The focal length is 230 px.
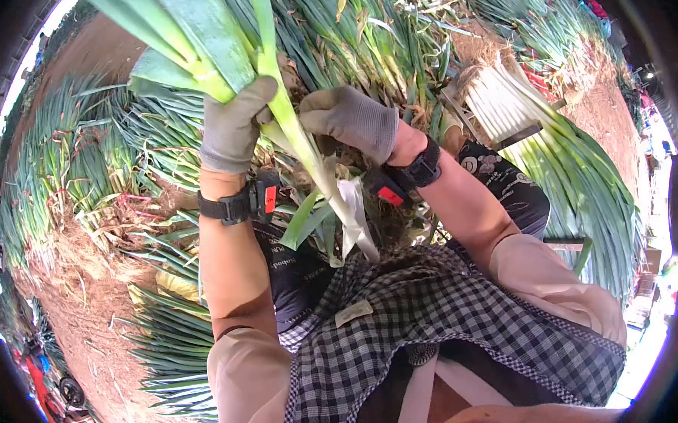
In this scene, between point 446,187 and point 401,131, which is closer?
point 401,131

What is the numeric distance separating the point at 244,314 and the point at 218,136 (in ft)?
0.761

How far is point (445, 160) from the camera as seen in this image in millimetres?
251

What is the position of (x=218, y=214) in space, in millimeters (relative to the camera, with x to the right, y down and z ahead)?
(-139, 4, 245)

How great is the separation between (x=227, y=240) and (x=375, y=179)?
192 mm

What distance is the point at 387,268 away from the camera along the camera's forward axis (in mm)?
428

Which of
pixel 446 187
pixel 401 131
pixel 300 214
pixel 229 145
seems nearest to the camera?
pixel 229 145

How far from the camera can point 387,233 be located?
64.8 centimetres

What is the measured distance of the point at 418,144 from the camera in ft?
0.773

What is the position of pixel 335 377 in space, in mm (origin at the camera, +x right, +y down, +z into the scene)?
(-2, 156, 177)

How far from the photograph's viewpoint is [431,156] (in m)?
0.245

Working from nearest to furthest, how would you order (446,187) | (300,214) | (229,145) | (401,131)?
1. (229,145)
2. (401,131)
3. (446,187)
4. (300,214)

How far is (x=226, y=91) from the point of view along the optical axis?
0.184 m

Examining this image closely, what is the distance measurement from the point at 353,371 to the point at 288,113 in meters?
0.264

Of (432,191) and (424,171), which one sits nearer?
(424,171)

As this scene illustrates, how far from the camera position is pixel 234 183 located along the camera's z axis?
24.8 centimetres

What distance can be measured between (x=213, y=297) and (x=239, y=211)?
0.122 metres

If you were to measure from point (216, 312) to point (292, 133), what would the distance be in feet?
0.821

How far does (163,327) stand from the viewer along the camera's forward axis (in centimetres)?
69.5

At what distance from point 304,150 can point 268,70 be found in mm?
100

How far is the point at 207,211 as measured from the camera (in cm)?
24.4

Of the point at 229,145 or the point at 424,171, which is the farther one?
the point at 424,171

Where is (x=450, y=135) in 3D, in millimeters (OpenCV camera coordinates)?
(396, -267, 726)
